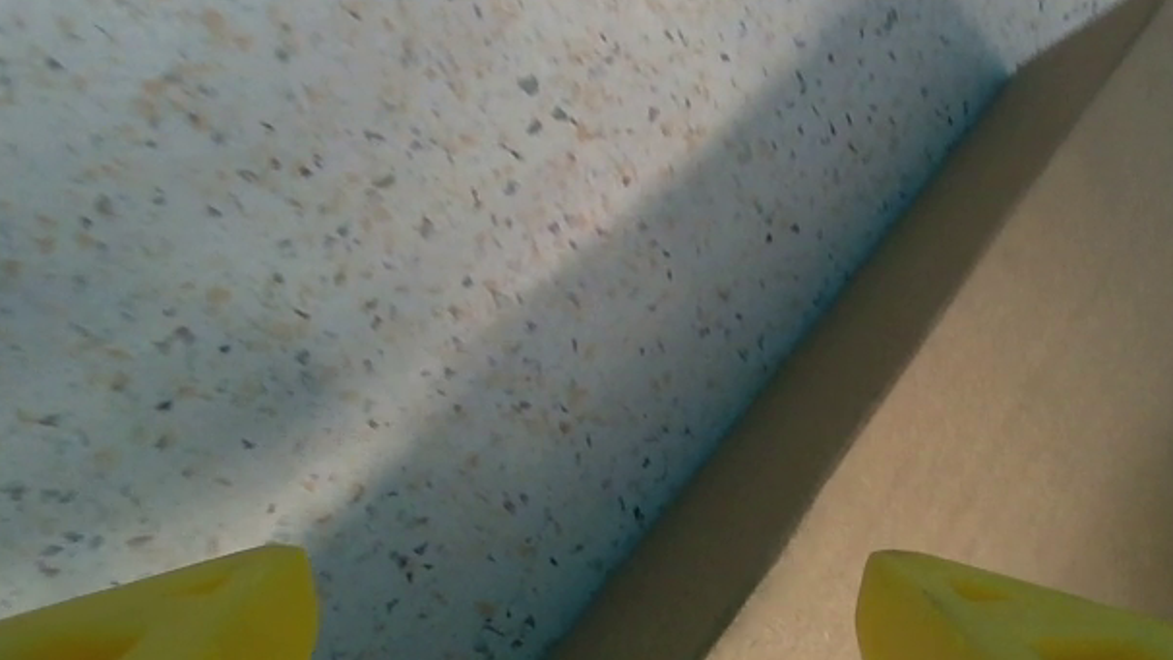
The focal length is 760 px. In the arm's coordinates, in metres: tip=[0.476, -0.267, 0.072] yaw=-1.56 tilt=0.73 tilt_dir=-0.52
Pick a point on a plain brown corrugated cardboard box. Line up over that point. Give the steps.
Plain brown corrugated cardboard box: pixel (990, 397)
Spot straight below the gripper: (465, 528)
Offset right in the image ~ 0.082 m
Offset up in the image ~ 0.025 m
Image right, in the arm's axes = (cos(yaw), sin(yaw)) = (cos(-1.56), sin(-1.56)) = (0.011, -1.000)
Image up, in the arm's axes = (-sin(yaw), cos(yaw)) = (1.000, 0.011)
Move = offset right * image right + offset up * image up = 0.082 * (0.011, -1.000) + 0.025 * (1.000, 0.011) = (0.026, -0.082) m
New position = tip + move = (0.476, -0.267) + (0.026, -0.082) = (0.502, -0.349) m
Length of the move = sqrt(0.026**2 + (-0.082)**2) = 0.086 m
Already lined up (within 0.02 m)? 0.086 >= 0.02, so no
